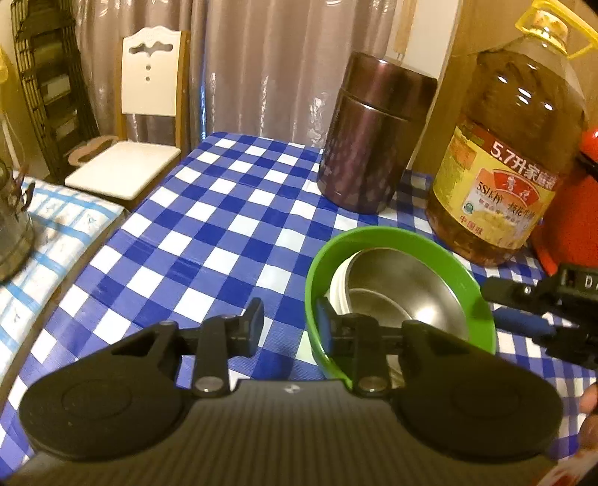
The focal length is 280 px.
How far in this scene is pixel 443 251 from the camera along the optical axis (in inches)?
8.13

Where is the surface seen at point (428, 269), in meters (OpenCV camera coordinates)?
(0.106, 0.026, 0.196)

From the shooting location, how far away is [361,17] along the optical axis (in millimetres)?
889

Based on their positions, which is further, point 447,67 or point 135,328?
point 447,67

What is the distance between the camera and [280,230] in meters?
0.313

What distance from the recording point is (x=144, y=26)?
39.28 inches

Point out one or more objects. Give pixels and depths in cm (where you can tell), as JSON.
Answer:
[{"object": "white chair", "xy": [142, 120]}, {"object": "large oil bottle", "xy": [512, 150], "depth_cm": 21.5}, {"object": "blue-and-white checked table", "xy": [209, 239], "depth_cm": 28.6}, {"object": "steel bowl", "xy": [404, 284], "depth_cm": 20.2}, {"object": "red container", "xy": [572, 209]}, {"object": "white bowl", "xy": [338, 288], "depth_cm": 17.0}]

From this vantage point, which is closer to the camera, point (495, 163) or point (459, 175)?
point (495, 163)

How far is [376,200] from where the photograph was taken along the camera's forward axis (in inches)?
13.96

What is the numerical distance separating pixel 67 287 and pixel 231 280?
590 mm

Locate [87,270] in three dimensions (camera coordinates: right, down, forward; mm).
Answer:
(-207, 35, 226)

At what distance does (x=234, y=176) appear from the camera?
37.7 centimetres

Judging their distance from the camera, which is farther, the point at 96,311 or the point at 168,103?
the point at 168,103

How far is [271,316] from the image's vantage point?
233 mm

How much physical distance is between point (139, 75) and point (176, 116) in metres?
0.280

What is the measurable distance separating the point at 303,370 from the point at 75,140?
6.923 ft

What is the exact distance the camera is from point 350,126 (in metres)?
0.303

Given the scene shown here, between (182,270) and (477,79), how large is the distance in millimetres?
385
